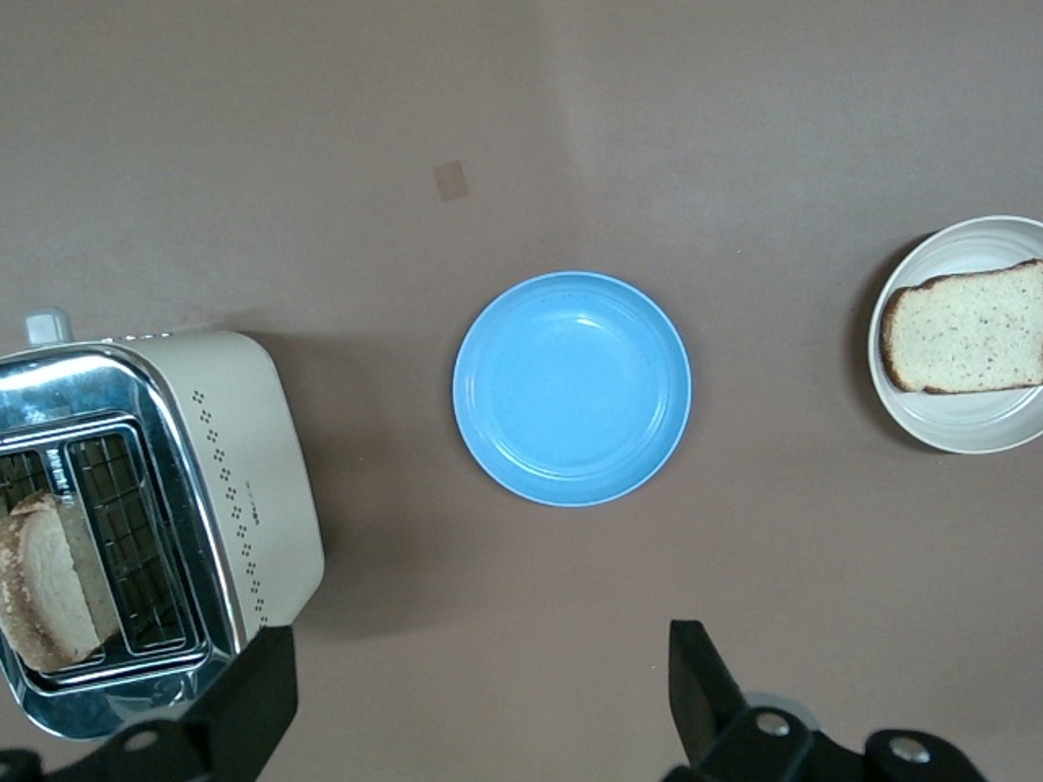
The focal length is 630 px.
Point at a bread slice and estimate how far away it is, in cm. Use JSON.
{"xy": [957, 333], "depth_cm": 52.8}
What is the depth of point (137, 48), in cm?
50.8
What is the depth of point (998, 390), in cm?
53.7
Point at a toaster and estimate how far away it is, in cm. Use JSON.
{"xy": [157, 432], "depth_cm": 37.0}
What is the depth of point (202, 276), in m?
0.54
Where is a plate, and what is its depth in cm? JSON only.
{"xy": [574, 373], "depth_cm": 54.2}
